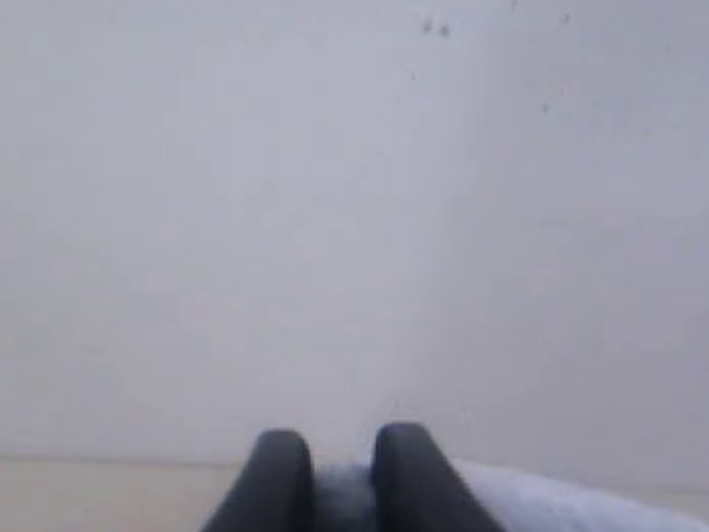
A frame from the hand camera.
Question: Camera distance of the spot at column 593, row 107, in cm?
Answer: About 56.4 cm

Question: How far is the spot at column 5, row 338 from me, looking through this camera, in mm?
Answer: About 633 mm

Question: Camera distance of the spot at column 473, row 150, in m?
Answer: About 0.576 m

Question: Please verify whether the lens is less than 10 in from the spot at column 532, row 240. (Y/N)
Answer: N

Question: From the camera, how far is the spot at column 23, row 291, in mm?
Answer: About 614 mm

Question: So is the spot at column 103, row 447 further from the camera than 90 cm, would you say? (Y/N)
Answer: N

